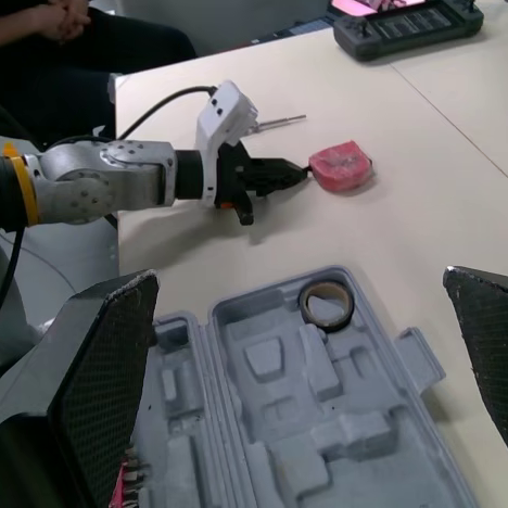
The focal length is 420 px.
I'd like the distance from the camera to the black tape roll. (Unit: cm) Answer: 34.7cm
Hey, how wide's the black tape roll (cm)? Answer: 4.4cm
